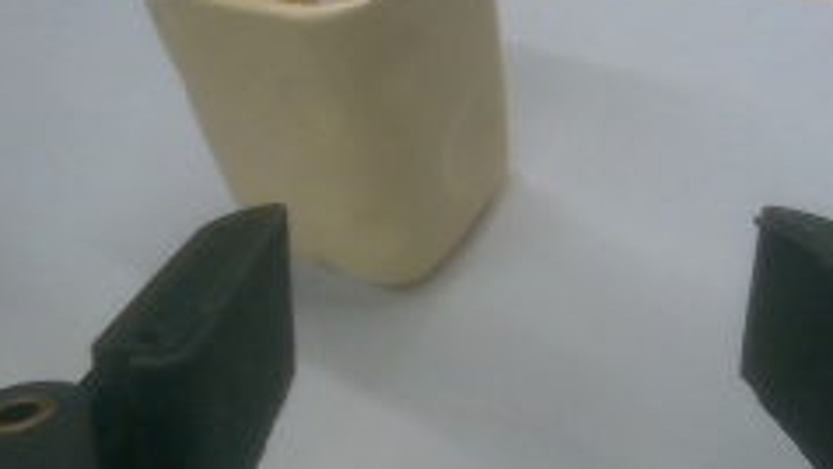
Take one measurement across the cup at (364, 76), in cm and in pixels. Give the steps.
True span ≈ 9.5 cm
Edge pixels: (191, 95), (498, 62)
Span in pixels = √((498 − 191)² + (95 − 62)²) = 309 px
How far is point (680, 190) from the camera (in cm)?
27.9
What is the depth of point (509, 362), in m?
0.24
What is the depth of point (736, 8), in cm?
35.9
